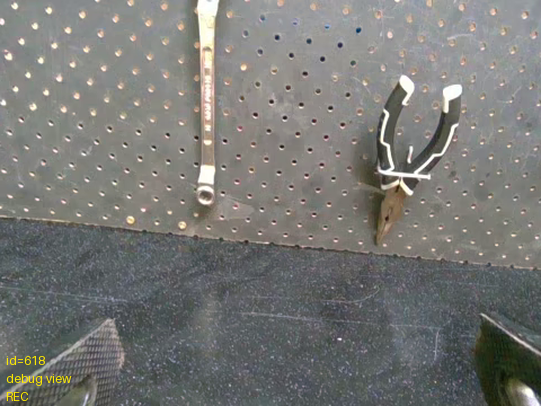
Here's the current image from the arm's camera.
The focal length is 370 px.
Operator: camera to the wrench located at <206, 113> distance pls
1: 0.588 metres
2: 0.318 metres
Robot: 2
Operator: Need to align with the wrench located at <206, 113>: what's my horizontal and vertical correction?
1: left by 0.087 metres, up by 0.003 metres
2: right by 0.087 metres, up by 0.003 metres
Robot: 1
